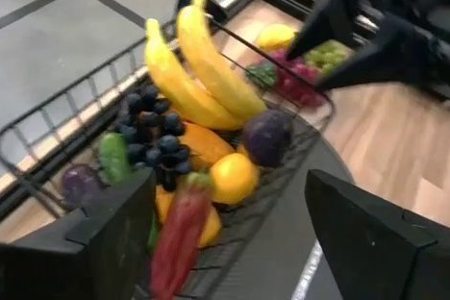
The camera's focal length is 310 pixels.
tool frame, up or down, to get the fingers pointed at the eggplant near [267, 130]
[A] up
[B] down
[B] down
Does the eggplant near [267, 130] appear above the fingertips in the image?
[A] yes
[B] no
[A] yes
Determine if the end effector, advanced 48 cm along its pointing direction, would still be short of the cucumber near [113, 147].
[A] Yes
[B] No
[B] No
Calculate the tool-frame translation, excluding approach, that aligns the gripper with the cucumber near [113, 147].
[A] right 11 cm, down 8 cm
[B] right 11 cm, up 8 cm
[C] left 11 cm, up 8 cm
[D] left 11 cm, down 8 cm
[D] left 11 cm, down 8 cm
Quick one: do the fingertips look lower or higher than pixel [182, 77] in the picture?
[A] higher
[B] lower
[B] lower
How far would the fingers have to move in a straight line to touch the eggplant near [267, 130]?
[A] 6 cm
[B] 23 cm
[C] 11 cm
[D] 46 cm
[B] 23 cm
